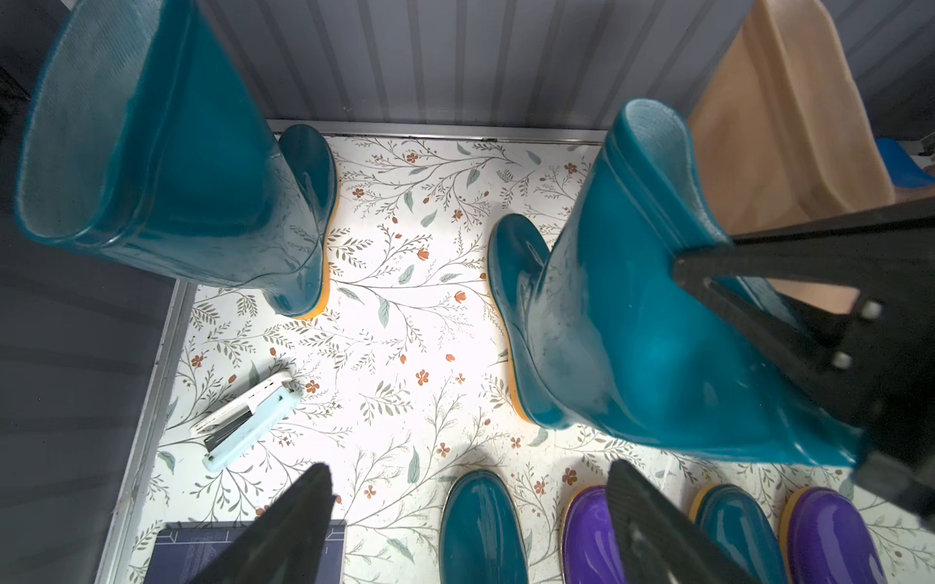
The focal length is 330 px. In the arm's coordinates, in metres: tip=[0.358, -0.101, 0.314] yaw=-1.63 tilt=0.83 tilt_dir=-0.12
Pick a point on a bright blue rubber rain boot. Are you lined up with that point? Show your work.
Bright blue rubber rain boot: pixel (482, 552)
Going straight down, the gripper lands at: (451, 435)
Gap right in the image ≈ 0.028 m
Gap up in the image ≈ -0.091 m
Image right, in the arm's axes = (cos(yaw), sin(yaw)) = (cos(-1.63), sin(-1.63)) = (-0.059, -0.998)
Image up, in the arm's axes = (-sin(yaw), cos(yaw)) = (0.998, -0.059)
Move = gap right * image right + gap up * image up = 0.028 * (-0.059, -0.998) + (-0.091) * (0.998, -0.059) = (-0.092, -0.023) m
Target = tip + move = (0.358, -0.101) + (-0.092, -0.023) = (0.266, -0.124) m
Distance to move = sqrt((-0.092)^2 + (-0.023)^2) = 0.095 m
Lined up (within 0.02 m)? 0.095 >= 0.02, so no
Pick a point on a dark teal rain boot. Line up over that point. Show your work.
Dark teal rain boot: pixel (160, 181)
Going straight down, the gripper lands at: (451, 435)
Gap right in the image ≈ -0.155 m
Gap up in the image ≈ 0.124 m
Image right, in the arm's axes = (cos(yaw), sin(yaw)) = (cos(-1.63), sin(-1.63)) = (-0.059, -0.998)
Image up, in the arm's axes = (-sin(yaw), cos(yaw)) = (0.998, -0.059)
Move = gap right * image right + gap up * image up = -0.155 * (-0.059, -0.998) + 0.124 * (0.998, -0.059) = (0.133, 0.147) m
Target = tip + move = (0.358, -0.101) + (0.133, 0.147) = (0.491, 0.046) m
Distance to move = sqrt(0.133^2 + 0.147^2) = 0.198 m
Already lined up (within 0.02 m)? 0.198 >= 0.02, so no
